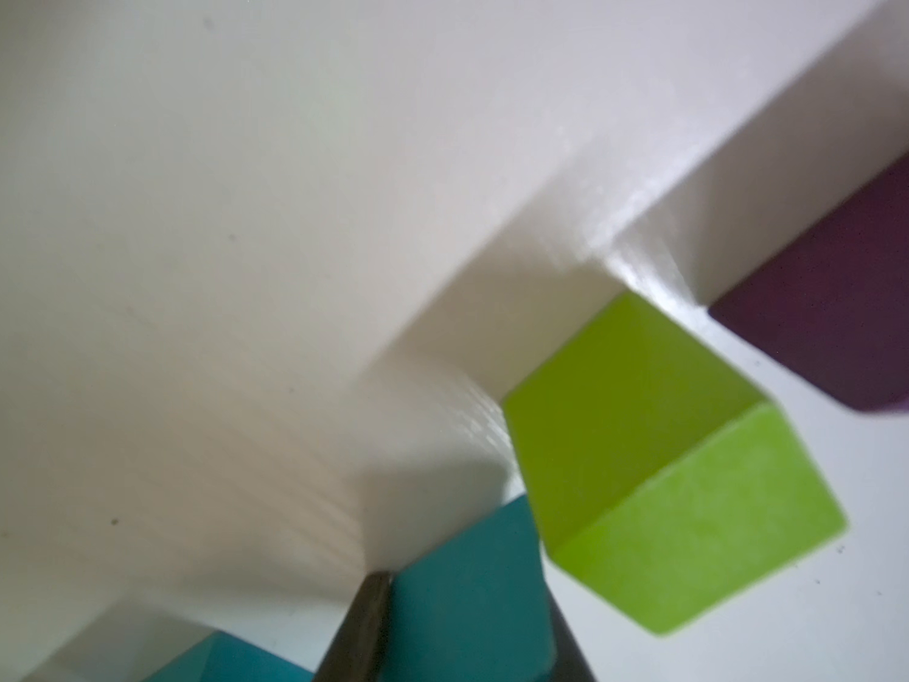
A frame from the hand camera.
* **required end effector move to reach the purple wedge near [908, 267] (cm):** 5.6 right; 7.5 up; 1.3 back
* **the green cube near [675, 469] side relative to gripper (left/right):** right
* **estimated depth of the green cube near [675, 469] (cm):** 4.5
* **sideways alignment to the teal block near [467, 632] (cm):** 0.2 right
* **Vertical gripper aim correction toward the green cube near [675, 469] (wrist cam):** up
